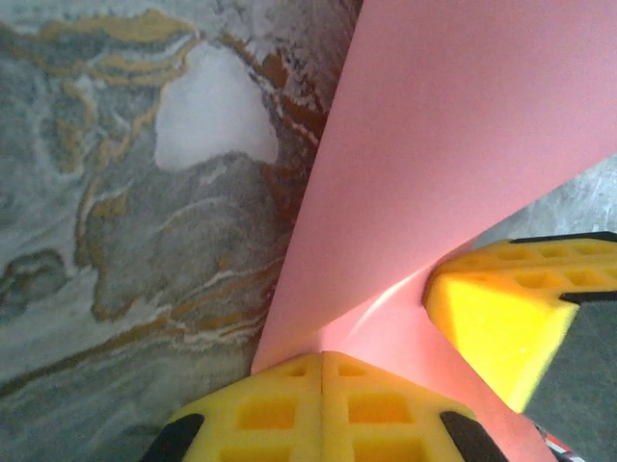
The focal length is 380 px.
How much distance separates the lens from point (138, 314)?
58 millimetres

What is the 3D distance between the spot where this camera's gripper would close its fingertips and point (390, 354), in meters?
0.04

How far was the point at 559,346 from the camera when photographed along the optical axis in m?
0.10

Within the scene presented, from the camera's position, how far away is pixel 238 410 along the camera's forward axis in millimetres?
67

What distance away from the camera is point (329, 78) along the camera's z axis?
0.228 feet

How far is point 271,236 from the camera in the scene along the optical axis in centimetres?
7.2

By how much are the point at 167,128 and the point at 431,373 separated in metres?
0.13

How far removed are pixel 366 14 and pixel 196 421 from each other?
0.08m

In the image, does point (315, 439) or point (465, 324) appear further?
point (465, 324)

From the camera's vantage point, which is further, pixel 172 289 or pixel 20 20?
pixel 172 289

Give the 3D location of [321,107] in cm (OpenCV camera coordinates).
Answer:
(0.2, -2.3, 7.0)

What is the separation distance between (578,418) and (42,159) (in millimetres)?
130

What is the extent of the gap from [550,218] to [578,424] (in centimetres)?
13.7

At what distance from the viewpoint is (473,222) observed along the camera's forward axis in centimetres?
10.1

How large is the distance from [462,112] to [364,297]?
1.94 inches

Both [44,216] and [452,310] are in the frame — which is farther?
[452,310]

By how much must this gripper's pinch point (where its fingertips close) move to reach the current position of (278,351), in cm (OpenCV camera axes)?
(-0.9, -0.9, -1.2)

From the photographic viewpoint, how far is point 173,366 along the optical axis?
0.07 metres

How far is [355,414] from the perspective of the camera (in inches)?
2.80

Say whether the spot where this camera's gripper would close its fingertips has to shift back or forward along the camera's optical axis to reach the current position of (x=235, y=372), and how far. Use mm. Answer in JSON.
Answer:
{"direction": "back", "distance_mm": 17}

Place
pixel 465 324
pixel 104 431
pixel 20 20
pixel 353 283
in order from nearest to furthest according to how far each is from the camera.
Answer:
1. pixel 20 20
2. pixel 104 431
3. pixel 353 283
4. pixel 465 324

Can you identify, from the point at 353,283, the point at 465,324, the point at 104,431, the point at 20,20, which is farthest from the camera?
the point at 465,324

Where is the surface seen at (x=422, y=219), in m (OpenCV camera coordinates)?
(0.027, -0.003, 0.092)

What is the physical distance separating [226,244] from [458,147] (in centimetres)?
5.9

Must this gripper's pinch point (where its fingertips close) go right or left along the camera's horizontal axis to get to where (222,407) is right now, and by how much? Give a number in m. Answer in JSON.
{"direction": "left", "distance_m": 0.017}

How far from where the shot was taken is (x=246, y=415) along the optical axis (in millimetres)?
69

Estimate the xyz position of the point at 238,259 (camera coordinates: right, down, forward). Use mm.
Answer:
(-13, 5, 68)
